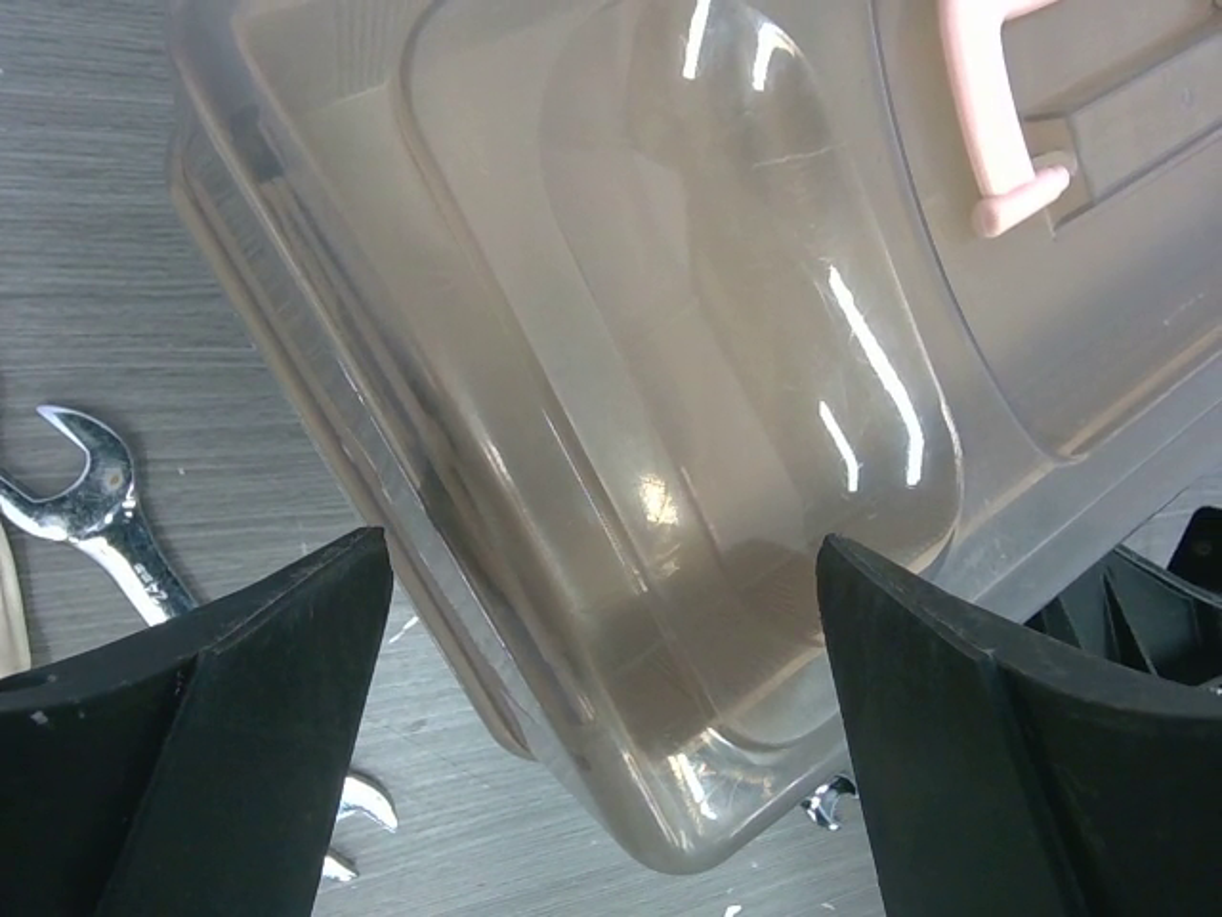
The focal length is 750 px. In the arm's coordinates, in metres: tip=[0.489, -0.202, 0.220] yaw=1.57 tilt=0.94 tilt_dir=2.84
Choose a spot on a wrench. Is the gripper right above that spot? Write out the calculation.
Wrench: pixel (96, 516)
Where the gripper would land: (436, 497)
Gap right in the image ≈ -0.128 m
Gap up in the image ≈ -0.006 m
Image right, in the arm's axes = (cos(yaw), sin(yaw)) = (cos(1.57), sin(1.57)) = (0.001, 1.000)
Image up, in the arm's axes = (-sin(yaw), cos(yaw)) = (-1.000, 0.001)
Move = gap right × image right + gap up × image up = -0.128 × (0.001, 1.000) + (-0.006) × (-1.000, 0.001) = (0.006, -0.128) m
New position = tip + move = (0.489, -0.202) + (0.006, -0.128) = (0.495, -0.330) m
Distance to move = √(0.006² + (-0.128)²) = 0.128 m
Lined up (within 0.02 m)? 0.128 ≥ 0.02, so no
